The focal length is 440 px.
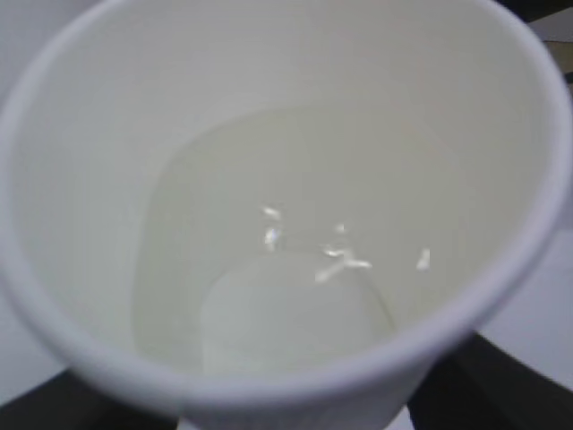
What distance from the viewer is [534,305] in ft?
0.874

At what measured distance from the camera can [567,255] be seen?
0.288m

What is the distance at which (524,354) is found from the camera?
24.7 centimetres

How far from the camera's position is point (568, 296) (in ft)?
0.883

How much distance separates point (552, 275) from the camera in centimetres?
27.9

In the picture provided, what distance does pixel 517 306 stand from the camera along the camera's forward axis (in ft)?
0.877

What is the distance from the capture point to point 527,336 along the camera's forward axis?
0.834ft
